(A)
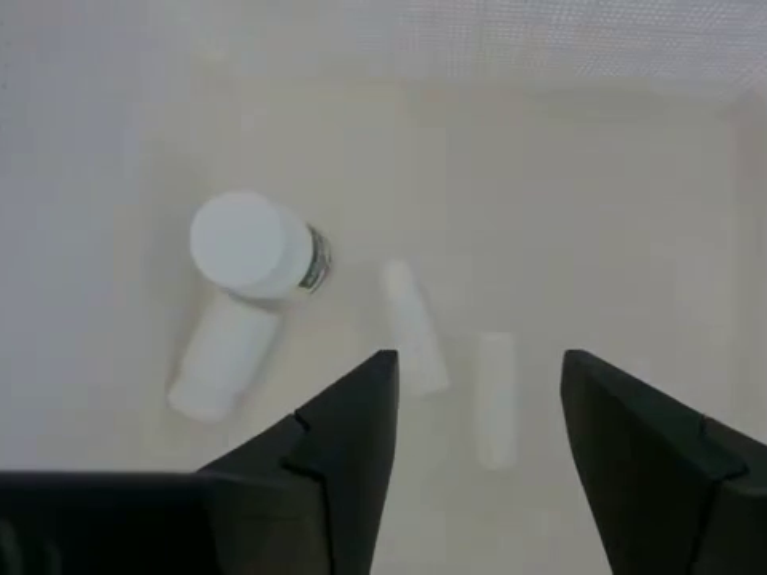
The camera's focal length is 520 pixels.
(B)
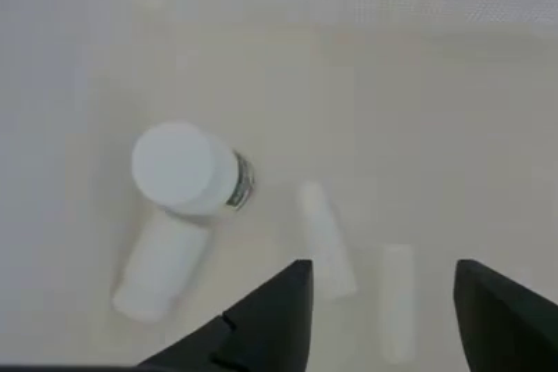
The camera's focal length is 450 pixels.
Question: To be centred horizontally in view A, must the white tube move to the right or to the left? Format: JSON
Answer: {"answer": "right"}

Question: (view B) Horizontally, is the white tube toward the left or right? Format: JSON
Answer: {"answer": "left"}

